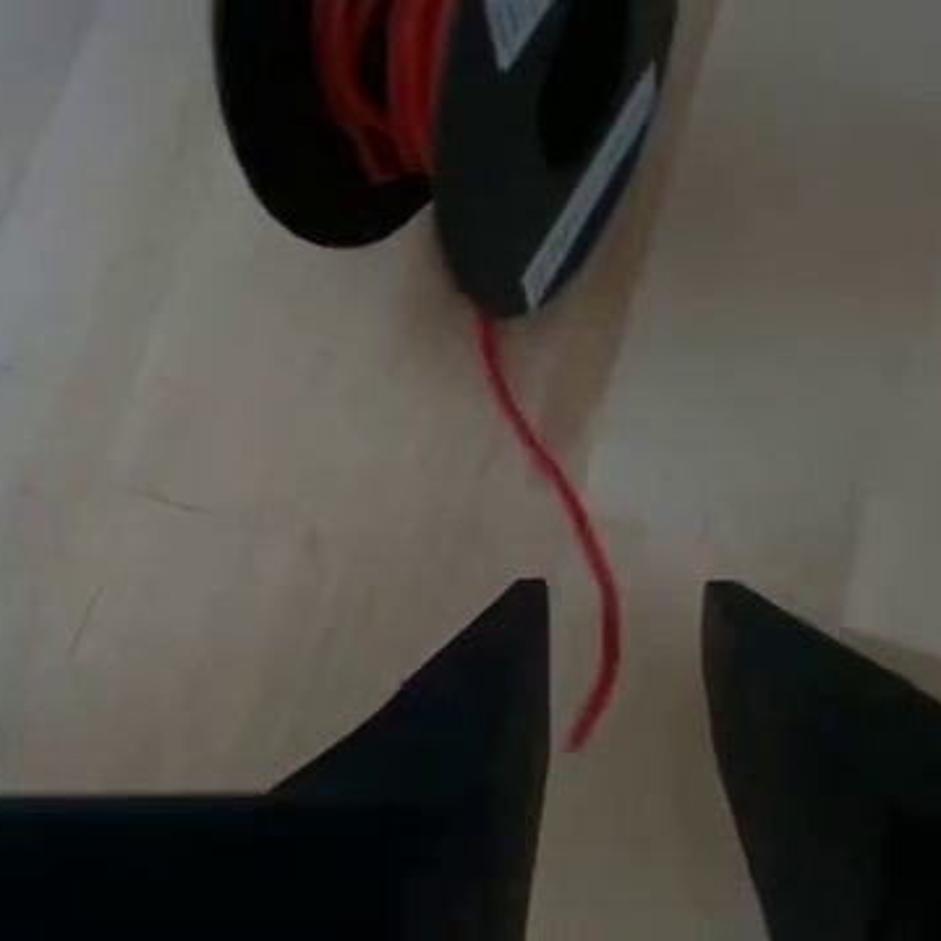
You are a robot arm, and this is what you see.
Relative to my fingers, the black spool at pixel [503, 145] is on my left.
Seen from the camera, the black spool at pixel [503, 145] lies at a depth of 11 centimetres.
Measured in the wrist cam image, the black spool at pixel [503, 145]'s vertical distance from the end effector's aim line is 6 centimetres up.
